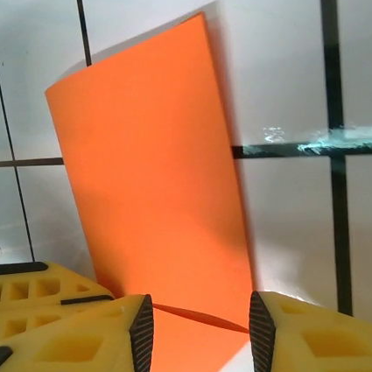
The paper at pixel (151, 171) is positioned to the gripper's left.
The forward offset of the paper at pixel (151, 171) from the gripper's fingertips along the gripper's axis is 5 centimeters.
